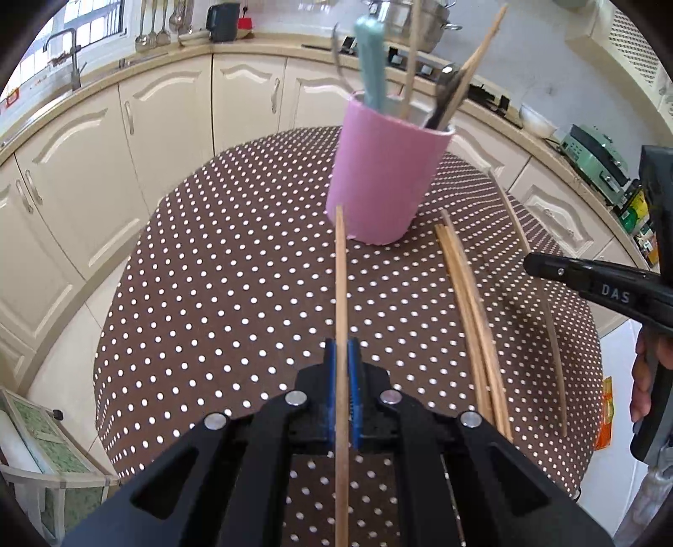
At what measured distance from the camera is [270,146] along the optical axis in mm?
280

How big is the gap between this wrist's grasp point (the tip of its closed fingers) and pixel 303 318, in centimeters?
4.5

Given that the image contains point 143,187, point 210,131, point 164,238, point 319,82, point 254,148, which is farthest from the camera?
point 210,131

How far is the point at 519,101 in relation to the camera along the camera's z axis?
73.0cm

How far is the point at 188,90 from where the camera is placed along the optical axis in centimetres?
69.9

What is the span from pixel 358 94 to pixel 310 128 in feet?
0.652

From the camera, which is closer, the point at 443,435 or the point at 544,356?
the point at 443,435

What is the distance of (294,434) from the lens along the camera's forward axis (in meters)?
0.068

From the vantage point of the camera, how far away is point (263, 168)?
0.827ft

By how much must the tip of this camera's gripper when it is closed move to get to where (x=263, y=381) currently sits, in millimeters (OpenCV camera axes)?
(-44, 23, 8)

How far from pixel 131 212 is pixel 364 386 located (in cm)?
118.8

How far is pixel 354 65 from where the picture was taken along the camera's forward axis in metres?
0.558

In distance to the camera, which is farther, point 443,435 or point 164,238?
point 164,238

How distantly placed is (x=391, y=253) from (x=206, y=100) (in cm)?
115.9

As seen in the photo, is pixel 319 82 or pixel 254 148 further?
pixel 319 82

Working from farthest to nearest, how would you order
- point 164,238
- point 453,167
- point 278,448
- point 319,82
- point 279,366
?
point 319,82
point 453,167
point 164,238
point 279,366
point 278,448

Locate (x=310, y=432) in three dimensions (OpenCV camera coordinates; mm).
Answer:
(-8, 45, 68)

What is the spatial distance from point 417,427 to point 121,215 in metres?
1.195

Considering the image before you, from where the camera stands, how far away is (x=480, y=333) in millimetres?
188

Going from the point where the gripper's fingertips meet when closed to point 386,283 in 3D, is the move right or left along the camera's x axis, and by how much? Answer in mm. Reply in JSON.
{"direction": "right", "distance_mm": 37}

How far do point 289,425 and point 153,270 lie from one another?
0.163 m

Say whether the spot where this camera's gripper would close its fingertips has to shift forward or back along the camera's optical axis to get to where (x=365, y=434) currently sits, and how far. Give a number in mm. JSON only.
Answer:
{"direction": "back", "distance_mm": 62}

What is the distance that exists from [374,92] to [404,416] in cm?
15.7

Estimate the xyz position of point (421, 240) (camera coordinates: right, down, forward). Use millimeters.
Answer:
(79, -39, 237)

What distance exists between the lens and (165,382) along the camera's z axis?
0.396ft

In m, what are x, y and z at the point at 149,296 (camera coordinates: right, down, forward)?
(-0.136, 0.010, 0.149)

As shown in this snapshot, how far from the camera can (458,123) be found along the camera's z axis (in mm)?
562
